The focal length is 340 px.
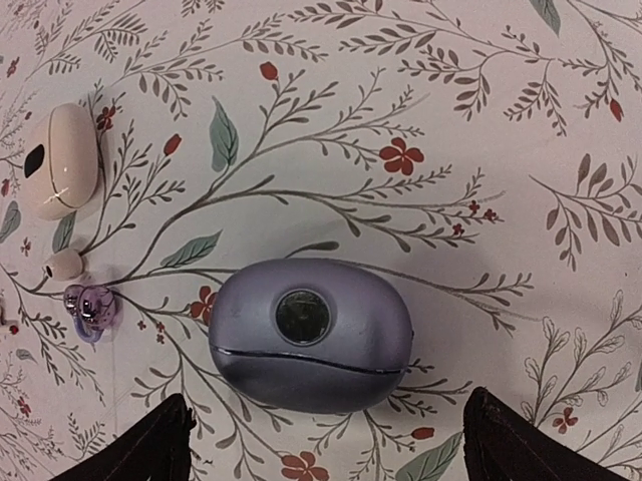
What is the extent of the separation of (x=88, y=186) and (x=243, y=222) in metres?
0.074

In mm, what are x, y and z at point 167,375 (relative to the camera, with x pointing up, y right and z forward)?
(-57, -64, 125)

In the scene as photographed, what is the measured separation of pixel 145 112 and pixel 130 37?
5.4cm

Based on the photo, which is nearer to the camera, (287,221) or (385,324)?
(385,324)

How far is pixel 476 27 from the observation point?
11.6 centimetres

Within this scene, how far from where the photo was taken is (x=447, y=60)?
0.385 ft

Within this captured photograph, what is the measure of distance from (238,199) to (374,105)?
0.062 metres

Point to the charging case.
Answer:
[312,335]

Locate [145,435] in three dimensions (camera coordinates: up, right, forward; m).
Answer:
(-0.049, -0.044, 0.067)

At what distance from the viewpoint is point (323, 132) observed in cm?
12.2

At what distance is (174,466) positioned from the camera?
0.078 m

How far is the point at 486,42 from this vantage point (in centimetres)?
11.6

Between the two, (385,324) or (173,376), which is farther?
(173,376)

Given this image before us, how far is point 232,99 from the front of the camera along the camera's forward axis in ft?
0.420

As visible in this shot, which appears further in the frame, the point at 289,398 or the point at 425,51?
the point at 425,51

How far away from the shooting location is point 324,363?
8.9 centimetres

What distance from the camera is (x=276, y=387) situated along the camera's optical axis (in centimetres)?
9.2

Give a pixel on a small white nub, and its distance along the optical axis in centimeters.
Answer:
(66, 264), 12.4 centimeters

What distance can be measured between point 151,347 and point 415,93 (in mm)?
147
